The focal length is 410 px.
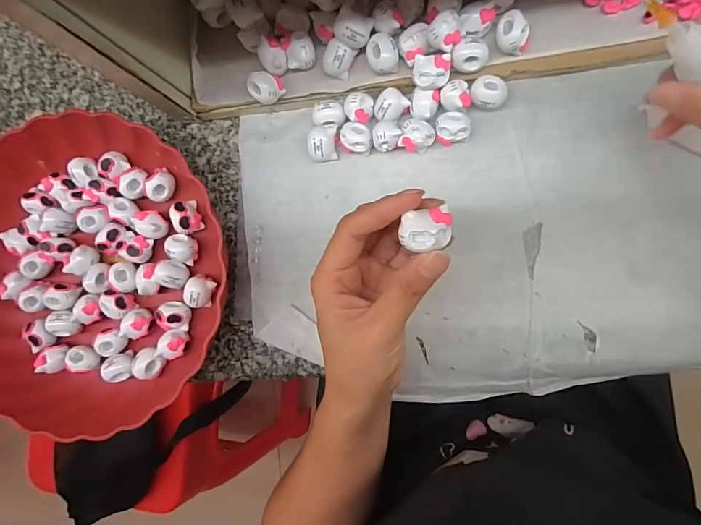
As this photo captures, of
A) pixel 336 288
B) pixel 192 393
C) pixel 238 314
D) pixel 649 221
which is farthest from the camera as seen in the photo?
pixel 192 393

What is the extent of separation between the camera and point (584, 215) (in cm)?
28.1

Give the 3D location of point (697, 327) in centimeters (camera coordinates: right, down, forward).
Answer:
(23.6, 4.4, 26.7)

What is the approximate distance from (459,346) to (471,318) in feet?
0.07

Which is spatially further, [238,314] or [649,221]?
[238,314]

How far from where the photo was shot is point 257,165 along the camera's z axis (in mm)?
328

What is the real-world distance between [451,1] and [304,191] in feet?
0.55

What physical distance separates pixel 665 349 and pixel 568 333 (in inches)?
2.52

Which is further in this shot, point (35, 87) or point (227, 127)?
point (35, 87)

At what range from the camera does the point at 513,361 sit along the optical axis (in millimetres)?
293

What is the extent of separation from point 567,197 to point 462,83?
0.11m

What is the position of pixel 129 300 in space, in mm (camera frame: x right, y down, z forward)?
(-184, 32, 346)

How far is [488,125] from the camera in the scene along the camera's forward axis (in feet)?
0.97

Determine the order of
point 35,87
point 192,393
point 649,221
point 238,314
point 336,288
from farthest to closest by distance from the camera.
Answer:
point 192,393, point 35,87, point 238,314, point 649,221, point 336,288

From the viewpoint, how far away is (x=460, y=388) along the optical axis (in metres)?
0.30

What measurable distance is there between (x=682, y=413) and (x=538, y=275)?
19.95 inches

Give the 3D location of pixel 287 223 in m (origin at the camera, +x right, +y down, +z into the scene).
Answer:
(-0.050, -0.032, 0.327)

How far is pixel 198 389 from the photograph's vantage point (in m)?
0.67

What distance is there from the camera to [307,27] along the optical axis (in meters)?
0.30

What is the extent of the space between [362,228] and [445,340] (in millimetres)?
143

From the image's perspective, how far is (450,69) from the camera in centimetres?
28.0

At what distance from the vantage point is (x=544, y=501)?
0.695 feet

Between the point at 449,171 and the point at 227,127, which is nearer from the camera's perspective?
the point at 449,171
